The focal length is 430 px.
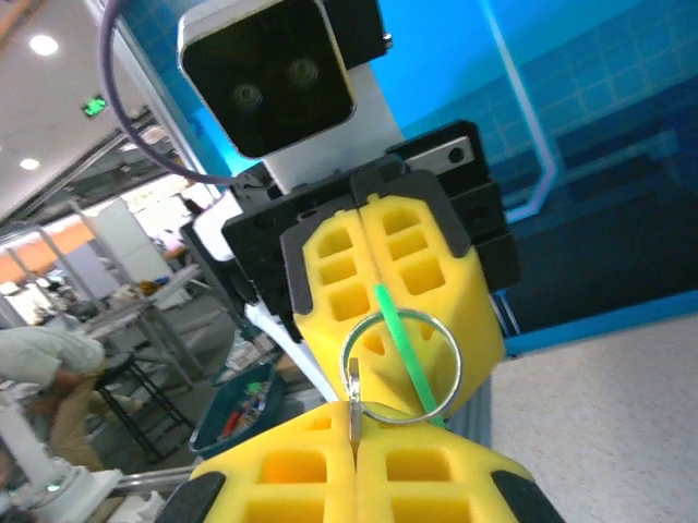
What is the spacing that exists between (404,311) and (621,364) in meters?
0.60

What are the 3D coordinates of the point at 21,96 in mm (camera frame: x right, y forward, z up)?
(-3074, 3946, 1584)

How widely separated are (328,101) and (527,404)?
58.1 cm

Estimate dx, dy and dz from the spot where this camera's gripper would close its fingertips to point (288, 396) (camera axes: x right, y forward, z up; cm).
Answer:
(-13.8, 84.4, -25.2)

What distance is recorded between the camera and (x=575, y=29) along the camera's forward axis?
54.4cm

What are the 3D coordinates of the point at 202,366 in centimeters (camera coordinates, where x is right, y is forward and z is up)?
(-128.5, 369.2, -87.5)

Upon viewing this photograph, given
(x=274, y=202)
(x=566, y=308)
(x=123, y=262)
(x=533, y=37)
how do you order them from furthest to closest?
(x=123, y=262) → (x=566, y=308) → (x=533, y=37) → (x=274, y=202)

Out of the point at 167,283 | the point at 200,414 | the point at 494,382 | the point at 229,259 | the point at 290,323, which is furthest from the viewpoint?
the point at 167,283

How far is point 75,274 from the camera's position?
13.396 ft

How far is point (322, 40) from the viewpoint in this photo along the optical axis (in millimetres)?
118

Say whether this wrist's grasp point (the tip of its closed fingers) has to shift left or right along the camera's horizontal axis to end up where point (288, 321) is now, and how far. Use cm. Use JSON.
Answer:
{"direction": "left", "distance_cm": 2.7}

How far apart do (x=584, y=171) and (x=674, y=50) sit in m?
0.17

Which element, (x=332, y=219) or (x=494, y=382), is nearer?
(x=332, y=219)

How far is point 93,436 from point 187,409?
41.93 inches

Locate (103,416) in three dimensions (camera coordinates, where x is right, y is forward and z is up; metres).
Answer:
(-1.973, 3.370, -1.204)

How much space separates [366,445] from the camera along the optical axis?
71 mm

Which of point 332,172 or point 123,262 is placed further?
point 123,262

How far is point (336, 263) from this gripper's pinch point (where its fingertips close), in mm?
45

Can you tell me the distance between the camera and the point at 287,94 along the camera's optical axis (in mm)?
126

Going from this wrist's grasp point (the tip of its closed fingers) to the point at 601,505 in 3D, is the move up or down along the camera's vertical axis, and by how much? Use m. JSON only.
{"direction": "down", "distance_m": 0.208}

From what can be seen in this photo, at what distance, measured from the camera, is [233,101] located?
0.408 feet

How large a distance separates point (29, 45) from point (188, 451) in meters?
3.78

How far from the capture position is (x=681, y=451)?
17.21 inches

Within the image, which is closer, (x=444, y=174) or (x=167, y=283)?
(x=444, y=174)

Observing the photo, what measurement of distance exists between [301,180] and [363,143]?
0.03 m

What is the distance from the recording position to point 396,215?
0.13m

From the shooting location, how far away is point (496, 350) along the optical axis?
0.369 ft
